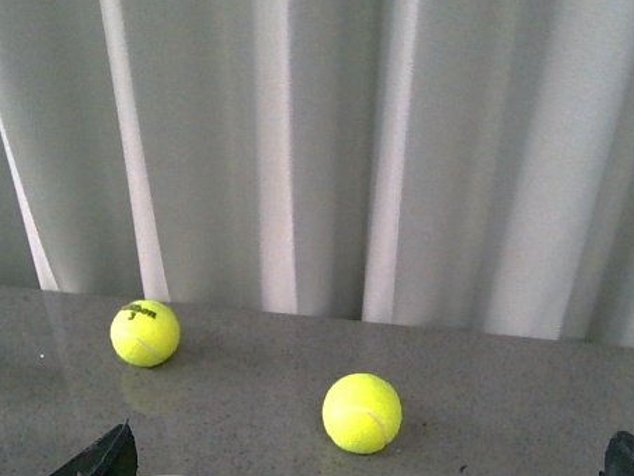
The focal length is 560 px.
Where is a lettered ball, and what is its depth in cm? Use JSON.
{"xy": [143, 326], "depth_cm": 55.4}
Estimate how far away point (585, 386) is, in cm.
57.9
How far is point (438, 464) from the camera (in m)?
0.477
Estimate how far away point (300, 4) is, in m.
0.504
